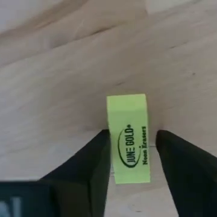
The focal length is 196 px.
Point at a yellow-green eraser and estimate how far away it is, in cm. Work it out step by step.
Pixel: (128, 146)
Edges: (126, 95), (131, 183)
Size in the image = sqrt((131 - 126)**2 + (183 - 95)**2) = 88 px
Physical size ~ 4.4 cm
Distance from the camera = focal length * physical size / size in the image = 196 * 4.4 / 88 = 9.8 cm
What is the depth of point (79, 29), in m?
0.083
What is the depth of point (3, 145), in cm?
9.4
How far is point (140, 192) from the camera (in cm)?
10.7
